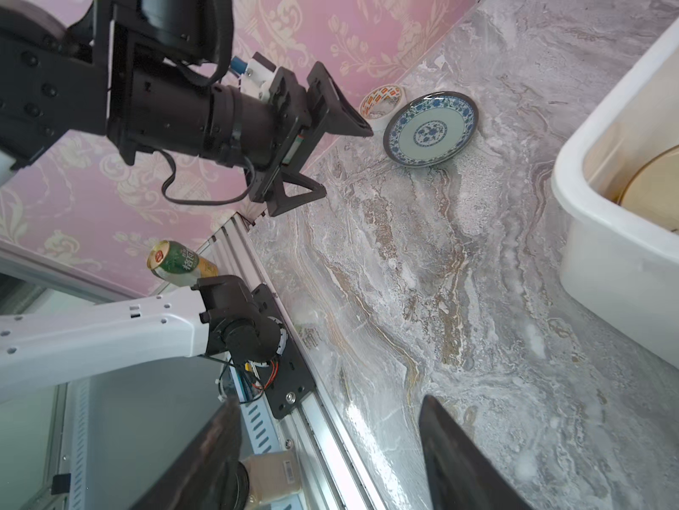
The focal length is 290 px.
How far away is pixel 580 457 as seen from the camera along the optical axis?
10.47 inches

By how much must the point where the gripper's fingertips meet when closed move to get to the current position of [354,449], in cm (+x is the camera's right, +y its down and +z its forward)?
(2.1, 16.6, 24.8)

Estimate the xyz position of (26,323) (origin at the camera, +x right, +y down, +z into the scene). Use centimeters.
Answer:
(-28.0, 5.7, 24.6)

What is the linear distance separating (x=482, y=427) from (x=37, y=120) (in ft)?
1.368

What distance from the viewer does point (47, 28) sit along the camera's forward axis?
138mm

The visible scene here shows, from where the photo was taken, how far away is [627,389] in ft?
0.889

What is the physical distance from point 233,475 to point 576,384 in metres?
0.331

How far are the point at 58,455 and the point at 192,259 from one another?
18.36 inches

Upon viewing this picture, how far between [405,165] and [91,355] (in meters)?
0.452

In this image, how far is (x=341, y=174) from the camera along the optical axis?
1.793 ft

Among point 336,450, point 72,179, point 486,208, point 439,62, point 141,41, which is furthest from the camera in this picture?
point 439,62

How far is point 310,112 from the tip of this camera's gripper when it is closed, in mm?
212

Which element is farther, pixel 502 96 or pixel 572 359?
pixel 502 96

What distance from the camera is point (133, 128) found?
183 millimetres

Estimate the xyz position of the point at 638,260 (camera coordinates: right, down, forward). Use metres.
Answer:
(0.186, 0.003, 0.186)

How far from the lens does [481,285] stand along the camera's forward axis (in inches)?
14.11

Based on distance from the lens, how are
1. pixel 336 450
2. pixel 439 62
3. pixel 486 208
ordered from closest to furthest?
pixel 336 450 → pixel 486 208 → pixel 439 62

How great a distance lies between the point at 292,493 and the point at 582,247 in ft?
1.215

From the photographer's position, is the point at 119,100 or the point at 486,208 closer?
the point at 119,100

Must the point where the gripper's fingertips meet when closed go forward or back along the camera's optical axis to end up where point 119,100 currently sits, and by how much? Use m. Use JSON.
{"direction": "forward", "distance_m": 0.081}

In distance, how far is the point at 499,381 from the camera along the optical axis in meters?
0.312

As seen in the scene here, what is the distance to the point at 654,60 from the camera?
0.653 ft

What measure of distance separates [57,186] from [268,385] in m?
0.452

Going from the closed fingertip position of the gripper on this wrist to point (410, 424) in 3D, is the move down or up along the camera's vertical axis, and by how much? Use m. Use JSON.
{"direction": "down", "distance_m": 0.130}

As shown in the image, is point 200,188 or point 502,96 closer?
point 502,96

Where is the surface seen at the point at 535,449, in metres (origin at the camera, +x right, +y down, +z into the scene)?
(0.183, 0.170, 0.280)

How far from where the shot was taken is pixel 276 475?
0.317 meters
